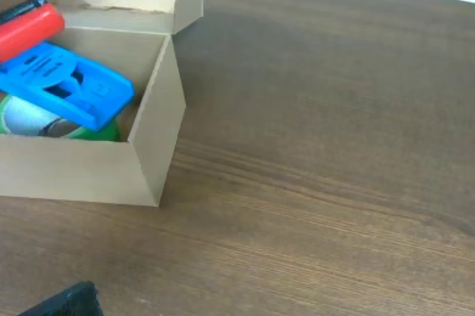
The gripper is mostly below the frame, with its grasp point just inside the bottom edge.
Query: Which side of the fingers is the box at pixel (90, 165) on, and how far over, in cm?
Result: 16.6 centimetres left
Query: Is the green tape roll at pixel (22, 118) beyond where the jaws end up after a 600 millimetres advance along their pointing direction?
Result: No
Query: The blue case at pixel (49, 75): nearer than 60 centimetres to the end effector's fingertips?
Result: Yes
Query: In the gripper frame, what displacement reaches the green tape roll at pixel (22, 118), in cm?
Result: 24.7 centimetres left, 4.3 centimetres down and 26.3 centimetres forward
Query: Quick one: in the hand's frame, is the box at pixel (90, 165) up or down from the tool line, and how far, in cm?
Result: 6.8 centimetres down
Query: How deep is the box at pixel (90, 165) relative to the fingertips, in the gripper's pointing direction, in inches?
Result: 8.5 inches
